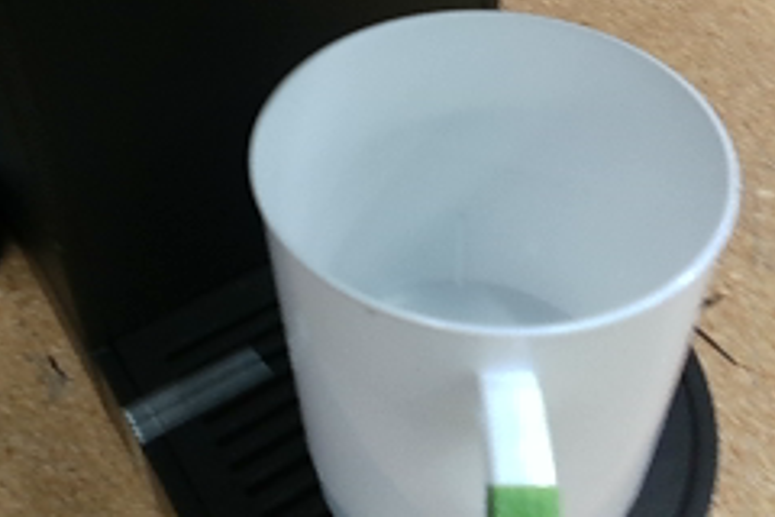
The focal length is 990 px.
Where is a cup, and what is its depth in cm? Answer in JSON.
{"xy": [498, 195], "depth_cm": 19.8}
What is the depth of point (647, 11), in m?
0.37
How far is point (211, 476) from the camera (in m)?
0.20
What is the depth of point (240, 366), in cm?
22.3
